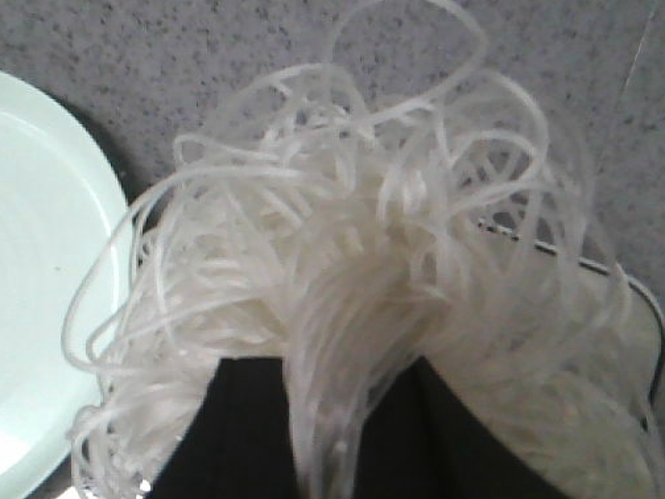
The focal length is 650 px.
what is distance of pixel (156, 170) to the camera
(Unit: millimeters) 261 mm
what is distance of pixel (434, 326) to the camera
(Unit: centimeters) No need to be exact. 12 cm
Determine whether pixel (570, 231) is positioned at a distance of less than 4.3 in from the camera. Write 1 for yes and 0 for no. 0
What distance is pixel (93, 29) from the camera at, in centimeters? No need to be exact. 28 cm
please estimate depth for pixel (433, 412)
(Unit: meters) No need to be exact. 0.09 m
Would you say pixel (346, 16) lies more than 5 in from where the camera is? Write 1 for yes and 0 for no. 1
